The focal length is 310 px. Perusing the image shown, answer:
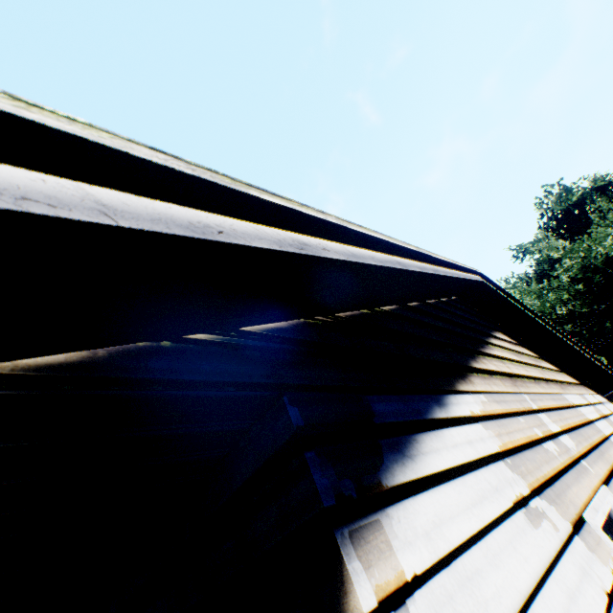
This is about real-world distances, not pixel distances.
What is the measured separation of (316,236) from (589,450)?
402 centimetres

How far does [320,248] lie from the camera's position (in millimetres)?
1173

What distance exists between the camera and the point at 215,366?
114 centimetres

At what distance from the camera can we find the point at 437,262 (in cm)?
287

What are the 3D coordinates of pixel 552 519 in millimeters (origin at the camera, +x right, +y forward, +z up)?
(1393, 1738, -1209)

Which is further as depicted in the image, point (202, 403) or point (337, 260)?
point (337, 260)

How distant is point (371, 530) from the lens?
3.32 ft

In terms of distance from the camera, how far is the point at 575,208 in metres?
57.0

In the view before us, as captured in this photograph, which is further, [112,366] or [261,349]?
[261,349]

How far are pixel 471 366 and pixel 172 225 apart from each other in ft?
10.4

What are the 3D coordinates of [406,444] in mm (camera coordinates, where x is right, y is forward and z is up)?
(480, 1469, -663)

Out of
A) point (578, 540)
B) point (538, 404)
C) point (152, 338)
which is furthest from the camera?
point (538, 404)

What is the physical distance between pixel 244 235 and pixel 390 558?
43.2 inches

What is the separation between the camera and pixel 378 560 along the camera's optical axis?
3.10 ft

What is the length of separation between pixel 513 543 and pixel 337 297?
144cm

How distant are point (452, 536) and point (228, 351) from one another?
3.74 ft

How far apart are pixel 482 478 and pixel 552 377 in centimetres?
498

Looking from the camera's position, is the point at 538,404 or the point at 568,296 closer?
the point at 538,404

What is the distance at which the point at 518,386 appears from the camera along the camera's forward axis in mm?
3537

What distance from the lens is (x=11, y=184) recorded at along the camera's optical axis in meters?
0.48

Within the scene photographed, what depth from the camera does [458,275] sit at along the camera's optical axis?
3.58 meters

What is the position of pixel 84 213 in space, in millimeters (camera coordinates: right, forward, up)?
(-380, 525, 160)

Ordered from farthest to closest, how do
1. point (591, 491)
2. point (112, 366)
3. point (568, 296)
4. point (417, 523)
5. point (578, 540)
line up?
point (568, 296) → point (591, 491) → point (578, 540) → point (417, 523) → point (112, 366)
